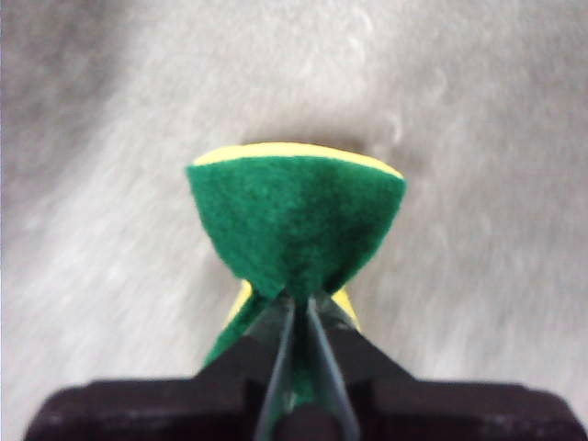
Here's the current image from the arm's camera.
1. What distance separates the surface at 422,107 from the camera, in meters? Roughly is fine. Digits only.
0.15
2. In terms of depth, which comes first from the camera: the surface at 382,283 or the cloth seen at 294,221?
cloth seen at 294,221
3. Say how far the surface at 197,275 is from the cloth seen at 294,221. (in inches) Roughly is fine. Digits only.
2
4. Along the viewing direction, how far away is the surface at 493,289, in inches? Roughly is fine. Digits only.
6
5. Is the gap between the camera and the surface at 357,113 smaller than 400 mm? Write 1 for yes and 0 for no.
1
